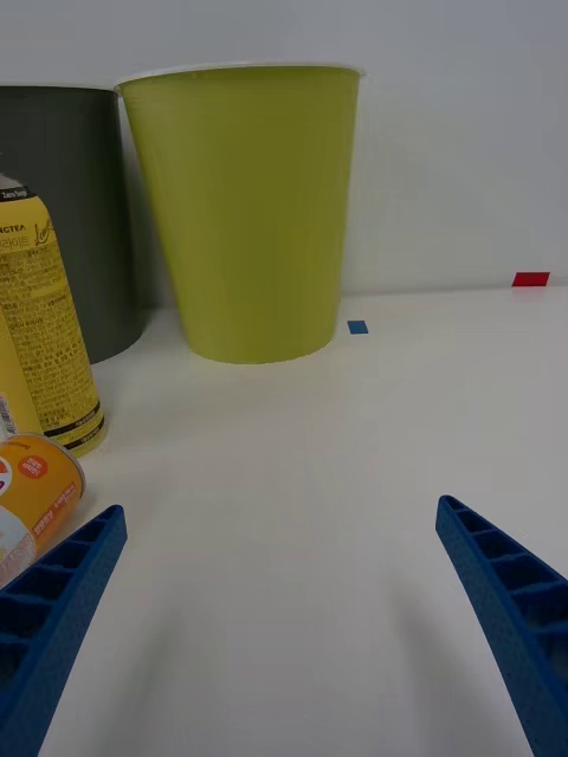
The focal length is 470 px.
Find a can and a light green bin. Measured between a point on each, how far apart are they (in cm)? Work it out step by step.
Can: at (38, 487), depth: about 22.5 cm
Light green bin: at (249, 195), depth: about 35.1 cm
Gap in the image plane: about 21.4 cm
Depth gap = 35.1 - 22.5 = 12.6 cm
Distance = sqrt(gap in the image plane^2 + depth gap^2) = sqrt(21.4^2 + 12.6^2) = 24.8 cm
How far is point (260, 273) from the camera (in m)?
0.39
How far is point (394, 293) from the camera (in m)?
0.59
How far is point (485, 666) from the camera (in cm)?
18.0
